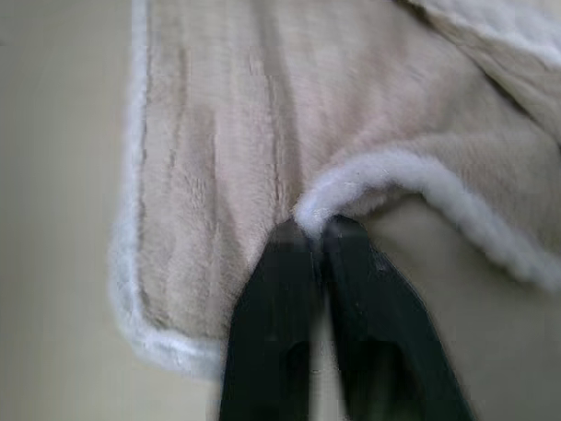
A string stretched from the spot at pixel column 379, row 290 to the spot at pixel column 435, row 199 would measure 4.2 cm.
A string stretched from the spot at pixel column 536, row 220 to the spot at pixel column 290, row 18 would measure 10.5 cm.
A string stretched from the spot at pixel column 163, row 306 to the spot at pixel column 391, row 177 would measure 6.7 cm.
The spot at pixel column 391, row 177 is at a depth of 9.5 cm.
Measured from the camera, the spot at pixel column 266, row 107 is 11.4 cm away.
The camera sees the spot at pixel column 536, row 220 at a depth of 9.9 cm.
